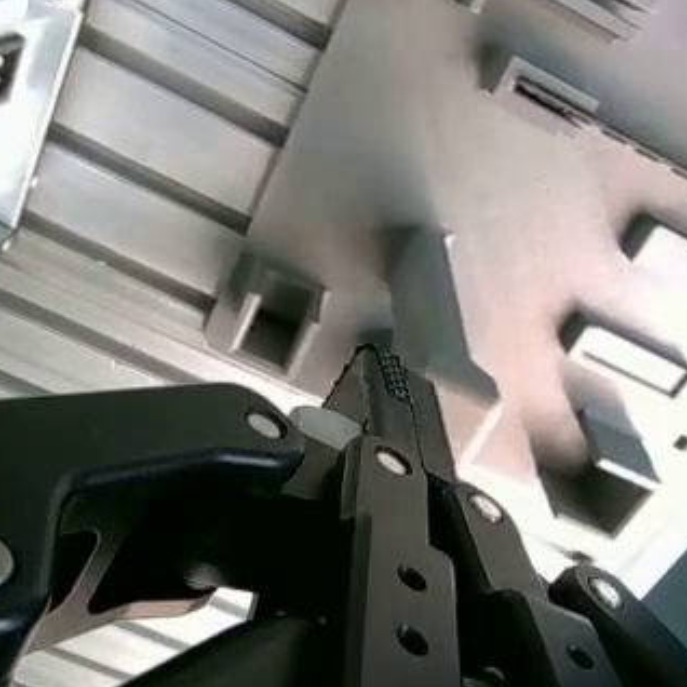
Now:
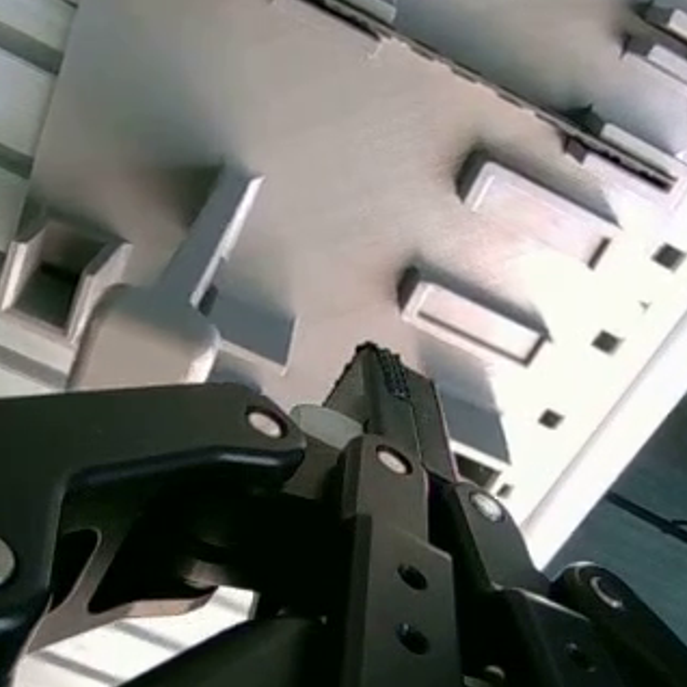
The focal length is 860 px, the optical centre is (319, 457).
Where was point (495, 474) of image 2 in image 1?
[648, 493]
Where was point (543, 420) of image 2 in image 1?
[677, 444]
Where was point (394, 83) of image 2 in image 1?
[577, 157]
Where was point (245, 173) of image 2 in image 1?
[439, 232]
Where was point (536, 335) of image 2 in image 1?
[683, 372]
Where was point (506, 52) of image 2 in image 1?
[676, 133]
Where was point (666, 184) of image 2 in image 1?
out of view
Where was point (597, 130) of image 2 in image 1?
out of view
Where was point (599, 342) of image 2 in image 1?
out of view
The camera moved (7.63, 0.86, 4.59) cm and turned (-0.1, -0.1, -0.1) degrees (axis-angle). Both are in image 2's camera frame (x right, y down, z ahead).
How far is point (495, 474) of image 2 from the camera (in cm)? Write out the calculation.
Same point in image 1: (648, 493)
Lens distortion: small
Without the rotation = (648, 493) rotated by (0.1, 0.1, 0.1) degrees = (650, 492)
Disparity in x = 650 − 495 = 155 px
Pixels from centre = 650 − 319 = 331 px
Depth = (focal length × move right − pixels from centre × move ahead) / disparity = (860 × 7.63 − 331 × 4.59) / 155 = (6561.8 − 1519.29) / 155 = 5042.51 / 155 = 32.5 cm
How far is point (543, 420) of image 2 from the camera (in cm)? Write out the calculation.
Same point in image 1: (677, 444)
Lens distortion: small
Without the rotation = (677, 444) rotated by (0.1, 0.1, 0.1) degrees = (679, 443)
Disparity in x = 679 − 543 = 136 px
Pixels from centre = 679 − 319 = 360 px
Depth = (focal length × move right − pixels from centre × move ahead) / disparity = (860 × 7.63 − 360 × 4.59) / 136 = (6561.8 − 1652.4) / 136 = 4909.4 / 136 = 36.1 cm
